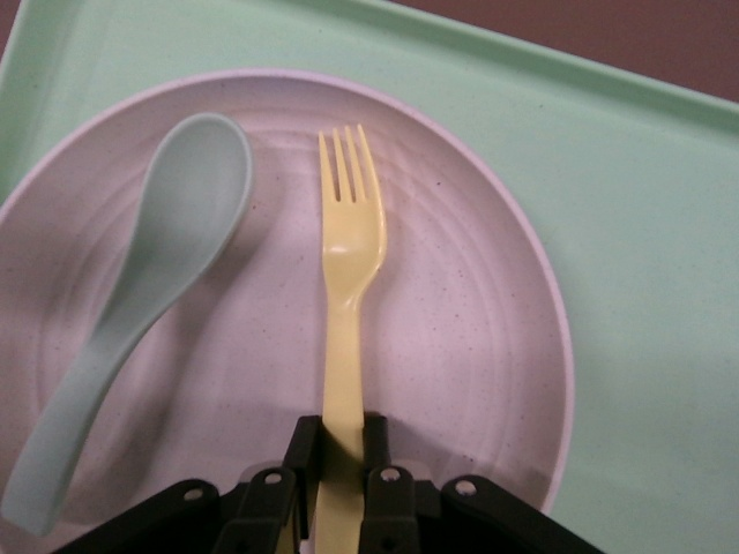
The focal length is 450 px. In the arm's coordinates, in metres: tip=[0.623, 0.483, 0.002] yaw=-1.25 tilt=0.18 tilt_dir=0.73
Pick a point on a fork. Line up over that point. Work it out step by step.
Fork: at (355, 236)
Where the gripper would land: (342, 441)
Error right in the image ≈ 0.007 m
Error up in the image ≈ 0.074 m
Image right, in the arm's axes = (cos(yaw), sin(yaw)) = (cos(-1.25), sin(-1.25)) = (0.315, -0.949)
Image up, in the arm's axes = (-sin(yaw), cos(yaw)) = (0.949, 0.315)
Move = error right × image right + error up × image up = 0.007 × (0.315, -0.949) + 0.074 × (0.949, 0.315) = (0.072, 0.017) m
Target = tip + move = (0.623, 0.483) + (0.072, 0.017) = (0.695, 0.500) m
Length of the move = √(0.072² + 0.017²) = 0.074 m
Lined up already (within 0.02 m)? 0.074 ≥ 0.02, so no
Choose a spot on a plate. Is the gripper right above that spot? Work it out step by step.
Plate: at (468, 349)
Where the gripper would land: (342, 441)
Error right in the image ≈ 0.046 m
Error up in the image ≈ 0.033 m
Image right, in the arm's axes = (cos(yaw), sin(yaw)) = (cos(-1.25), sin(-1.25)) = (0.315, -0.949)
Image up, in the arm's axes = (-sin(yaw), cos(yaw)) = (0.949, 0.315)
Move = error right × image right + error up × image up = 0.046 × (0.315, -0.949) + 0.033 × (0.949, 0.315) = (0.046, -0.033) m
Target = tip + move = (0.623, 0.483) + (0.046, -0.033) = (0.669, 0.450) m
Length of the move = √(0.046² + (-0.033)²) = 0.057 m
Lined up (within 0.02 m)? 0.057 ≥ 0.02, so no
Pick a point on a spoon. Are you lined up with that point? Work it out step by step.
Spoon: at (196, 195)
Where the gripper would land: (342, 441)
Error right in the image ≈ -0.047 m
Error up in the image ≈ 0.088 m
Image right, in the arm's axes = (cos(yaw), sin(yaw)) = (cos(-1.25), sin(-1.25)) = (0.315, -0.949)
Image up, in the arm's axes = (-sin(yaw), cos(yaw)) = (0.949, 0.315)
Move = error right × image right + error up × image up = -0.047 × (0.315, -0.949) + 0.088 × (0.949, 0.315) = (0.069, 0.072) m
Target = tip + move = (0.623, 0.483) + (0.069, 0.072) = (0.692, 0.555) m
Length of the move = √(0.069² + 0.072²) = 0.100 m
Lined up (within 0.02 m)? 0.100 ≥ 0.02, so no
